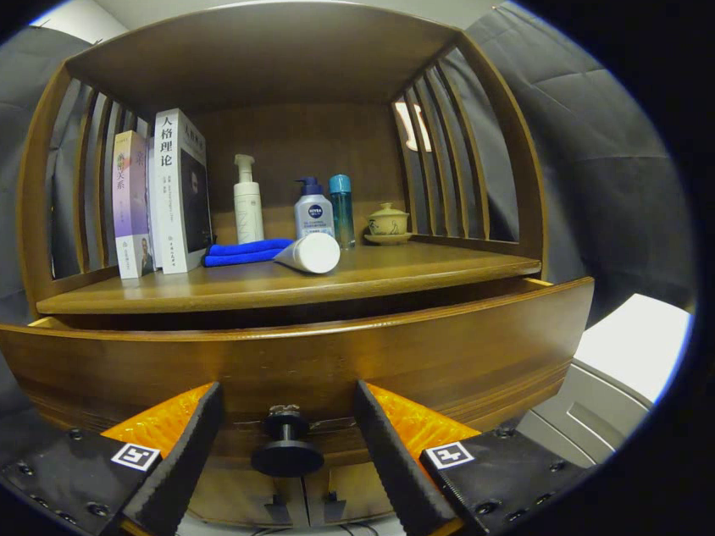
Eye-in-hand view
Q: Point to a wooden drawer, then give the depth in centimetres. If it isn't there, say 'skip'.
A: (295, 369), 13.2 centimeters
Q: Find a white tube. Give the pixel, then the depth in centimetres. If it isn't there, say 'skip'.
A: (310, 253), 22.9 centimeters
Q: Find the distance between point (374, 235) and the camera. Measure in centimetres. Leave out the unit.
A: 48.4
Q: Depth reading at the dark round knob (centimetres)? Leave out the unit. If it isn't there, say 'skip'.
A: 9.8
